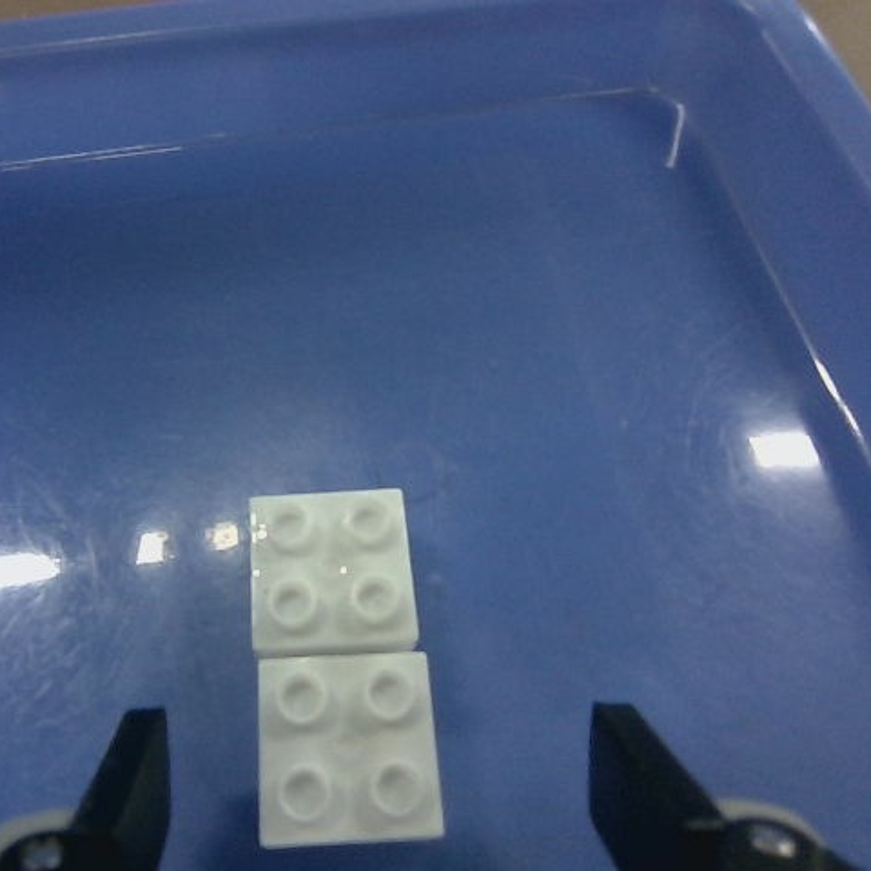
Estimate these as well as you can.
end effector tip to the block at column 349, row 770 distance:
1 centimeter
